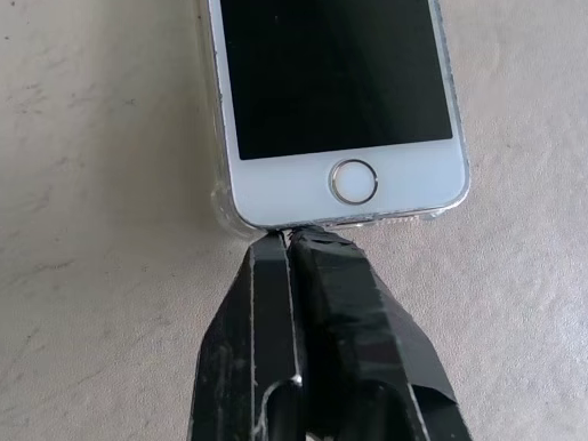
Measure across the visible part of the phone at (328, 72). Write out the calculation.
True span ≈ 5.9 cm
Edge pixels: (209, 86), (448, 58)
Span in pixels = √((448 − 209)² + (86 − 58)²) = 241 px
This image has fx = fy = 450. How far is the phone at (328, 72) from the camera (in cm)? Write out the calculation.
Depth = focal length × true span ÷ span in pixels = 450 × 5.9 ÷ 241 = 11.0 cm
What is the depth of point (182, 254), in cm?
11.1
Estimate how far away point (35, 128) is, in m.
0.111
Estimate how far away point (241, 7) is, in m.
0.105
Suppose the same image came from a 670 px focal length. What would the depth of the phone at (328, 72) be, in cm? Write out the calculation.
Depth = focal length × true span ÷ span in pixels = 670 × 5.9 ÷ 241 = 16.4 cm
